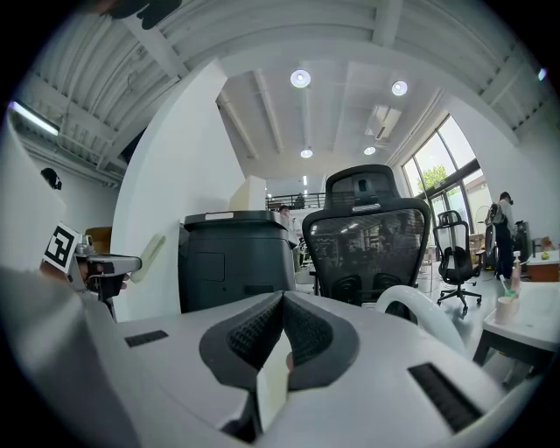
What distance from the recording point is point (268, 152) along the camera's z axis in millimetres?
6038

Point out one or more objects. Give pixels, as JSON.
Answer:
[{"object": "thin pale strip", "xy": [273, 385]}]

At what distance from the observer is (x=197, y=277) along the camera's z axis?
52.8 centimetres

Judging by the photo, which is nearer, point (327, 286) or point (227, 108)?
point (327, 286)

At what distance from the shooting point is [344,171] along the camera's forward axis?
47.1 centimetres

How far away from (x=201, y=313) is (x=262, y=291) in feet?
1.617

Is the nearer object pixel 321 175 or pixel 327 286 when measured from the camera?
pixel 327 286

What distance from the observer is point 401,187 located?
4483 mm

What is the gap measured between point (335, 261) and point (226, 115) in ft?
20.575

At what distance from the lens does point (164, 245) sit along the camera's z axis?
1.425 ft

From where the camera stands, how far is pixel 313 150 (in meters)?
5.798

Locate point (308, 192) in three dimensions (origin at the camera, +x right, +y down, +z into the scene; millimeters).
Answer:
(1215, -1590, 6165)

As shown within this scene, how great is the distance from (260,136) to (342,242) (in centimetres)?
642.5

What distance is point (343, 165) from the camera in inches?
235.44

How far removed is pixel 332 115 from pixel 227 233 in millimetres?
5977

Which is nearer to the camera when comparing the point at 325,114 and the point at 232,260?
the point at 232,260

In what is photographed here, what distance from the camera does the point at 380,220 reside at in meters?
0.418

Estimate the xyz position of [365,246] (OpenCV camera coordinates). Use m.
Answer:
(0.320, 0.082, 0.464)
